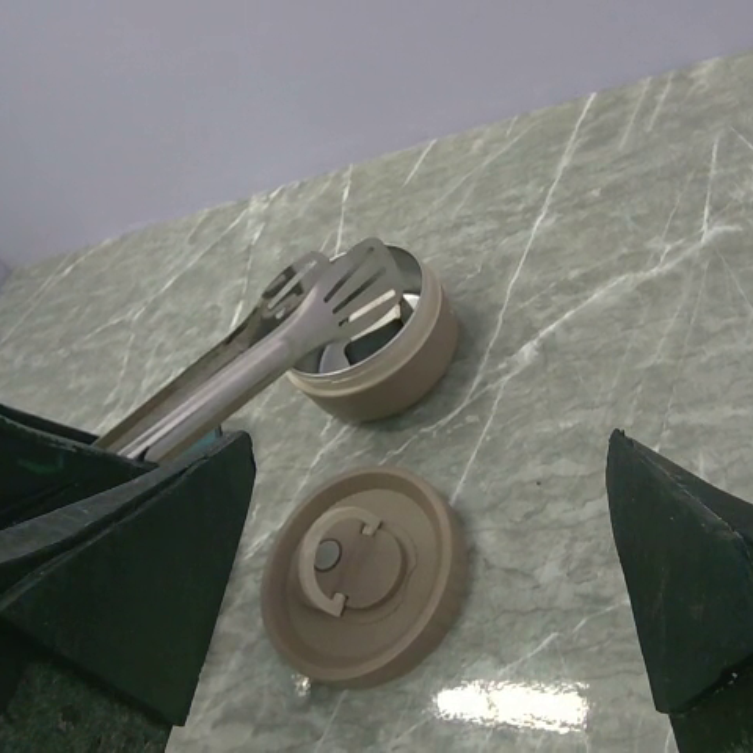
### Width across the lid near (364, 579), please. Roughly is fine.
4 inches or so.

